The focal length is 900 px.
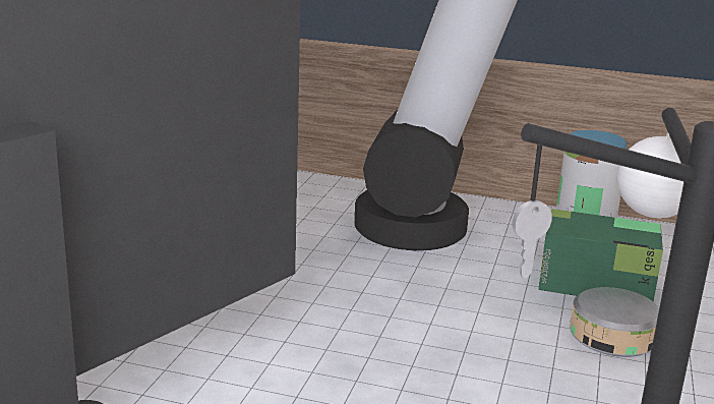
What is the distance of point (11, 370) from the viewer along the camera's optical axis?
1.777ft

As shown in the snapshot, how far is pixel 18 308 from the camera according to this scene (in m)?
0.53

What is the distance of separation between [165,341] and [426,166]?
36.0 cm

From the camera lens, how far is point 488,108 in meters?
1.28

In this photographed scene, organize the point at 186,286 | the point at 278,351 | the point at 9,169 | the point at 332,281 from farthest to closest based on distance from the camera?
the point at 332,281
the point at 278,351
the point at 186,286
the point at 9,169

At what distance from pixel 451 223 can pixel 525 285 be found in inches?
4.83

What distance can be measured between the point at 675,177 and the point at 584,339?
0.44 metres

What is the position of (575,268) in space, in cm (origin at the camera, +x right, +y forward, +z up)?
(23.2, 95.8, -7.0)

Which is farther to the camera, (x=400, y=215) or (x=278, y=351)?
(x=400, y=215)

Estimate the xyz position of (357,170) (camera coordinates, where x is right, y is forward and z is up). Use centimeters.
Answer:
(0.1, 137.1, 4.8)

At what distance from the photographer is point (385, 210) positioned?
108.0 centimetres

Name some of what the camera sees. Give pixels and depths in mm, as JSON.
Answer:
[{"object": "can", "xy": [614, 322], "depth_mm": 846}, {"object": "box", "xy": [600, 253], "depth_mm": 944}, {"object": "key", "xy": [530, 231], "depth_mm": 432}]

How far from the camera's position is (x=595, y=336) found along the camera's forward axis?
0.85 metres

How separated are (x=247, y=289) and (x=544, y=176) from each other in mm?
672

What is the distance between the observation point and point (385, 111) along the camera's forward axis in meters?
1.32

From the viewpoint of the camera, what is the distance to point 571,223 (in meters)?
0.98

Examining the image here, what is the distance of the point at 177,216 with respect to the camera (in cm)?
65.1

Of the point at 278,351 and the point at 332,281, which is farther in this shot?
the point at 332,281
